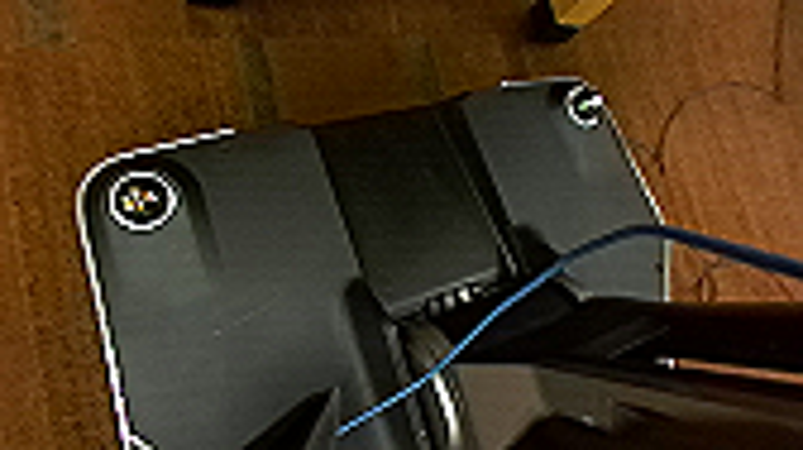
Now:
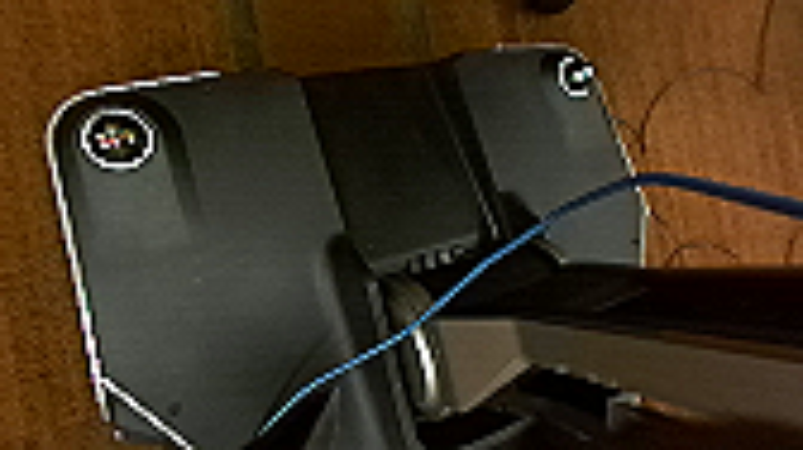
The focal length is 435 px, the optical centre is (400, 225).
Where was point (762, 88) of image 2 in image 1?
[781, 98]
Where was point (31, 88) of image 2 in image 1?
[64, 150]
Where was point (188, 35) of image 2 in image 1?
[207, 91]
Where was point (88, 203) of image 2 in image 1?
[115, 264]
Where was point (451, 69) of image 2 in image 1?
[460, 109]
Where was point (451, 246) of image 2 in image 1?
[470, 283]
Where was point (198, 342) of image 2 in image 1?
[221, 394]
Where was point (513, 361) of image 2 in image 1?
[534, 410]
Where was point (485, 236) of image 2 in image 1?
[502, 272]
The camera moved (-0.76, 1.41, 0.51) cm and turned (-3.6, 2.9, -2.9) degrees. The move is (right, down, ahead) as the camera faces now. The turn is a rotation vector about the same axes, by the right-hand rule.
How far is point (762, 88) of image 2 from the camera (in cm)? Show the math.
Same point in image 1: (781, 98)
Lens distortion: small
Without the rotation = (781, 98) rotated by (3.6, -2.9, 2.9) degrees = (757, 92)
Shift in x = 757 - 762 = -5 px, too small to triangulate
Depth by eye ≈ 130.5 cm
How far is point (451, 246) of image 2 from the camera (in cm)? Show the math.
Same point in image 1: (470, 283)
Lens distortion: small
Without the rotation = (470, 283) rotated by (3.6, -2.9, 2.9) degrees = (445, 258)
Shift in y = 258 - 246 = 12 px
Pixels from centre = 258 - 225 = 33 px
Depth = (focal length · move down - pixels from centre · move ahead) / shift = (435 · 1.41 - 33 · 0.51) / 12 = (613.35 - 16.83) / 12 = 596.52 / 12 = 49.7 cm
